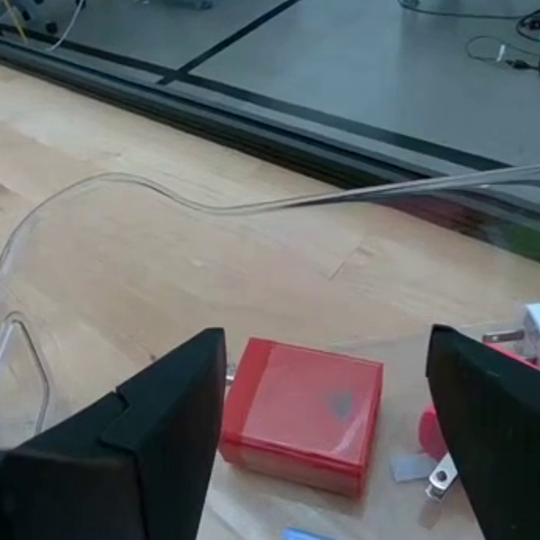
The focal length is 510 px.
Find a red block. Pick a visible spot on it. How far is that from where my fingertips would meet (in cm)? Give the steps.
Where the fingertips would meet: pixel (325, 348), depth ≈ 10.9 cm
Red block: pixel (299, 412), depth ≈ 18.5 cm
Ahead = object depth - fingertip depth = 18.5 - 10.9 = 7.6 cm
Right of the fingertips ≈ -0.2 cm
Down from the fingertips ≈ 3.6 cm
Straight-line distance = √(ahead² + right² + down²) = √(7.6² + (-0.2)² + 3.6²) = 8.4 cm
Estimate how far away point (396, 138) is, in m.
1.736
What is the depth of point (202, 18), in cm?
266.2
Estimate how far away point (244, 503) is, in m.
0.193
